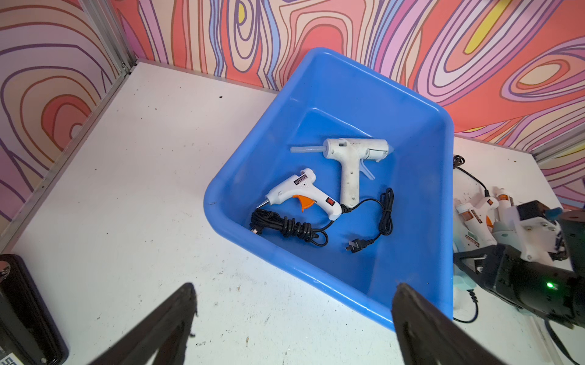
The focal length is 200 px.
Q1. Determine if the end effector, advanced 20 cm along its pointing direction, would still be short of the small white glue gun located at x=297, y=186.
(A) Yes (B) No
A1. A

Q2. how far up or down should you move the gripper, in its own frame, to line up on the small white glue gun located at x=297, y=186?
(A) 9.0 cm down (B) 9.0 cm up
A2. A

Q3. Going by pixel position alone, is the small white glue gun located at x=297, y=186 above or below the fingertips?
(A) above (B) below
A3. A

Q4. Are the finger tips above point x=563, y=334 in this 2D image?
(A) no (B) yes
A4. B

